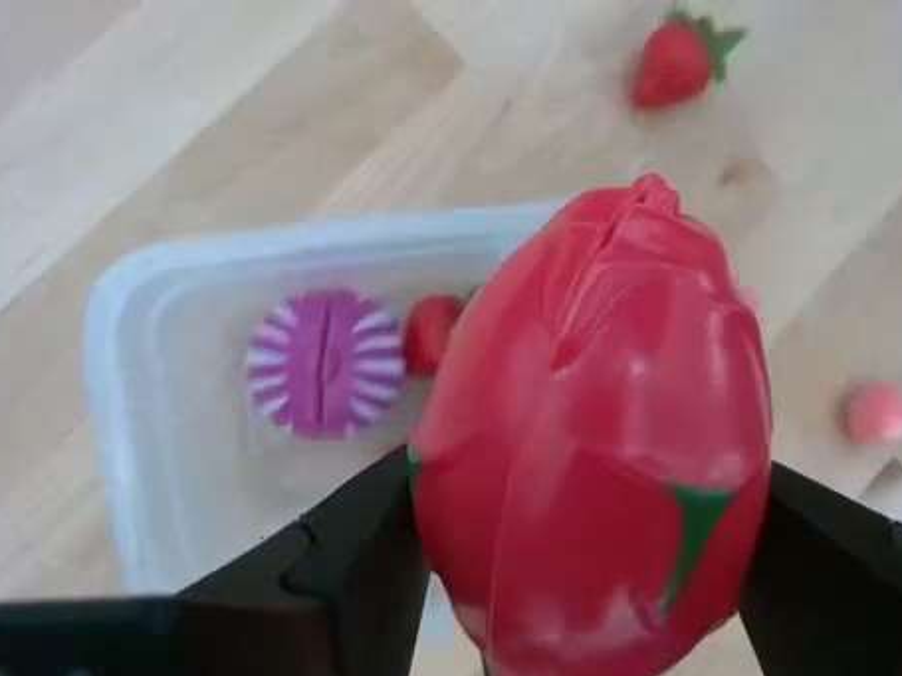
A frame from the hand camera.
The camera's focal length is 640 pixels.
the purple striped ball at <326, 343> width estimate: 5.3 cm
the red strawberry at <686, 48> distance from viewpoint: 26.2 cm
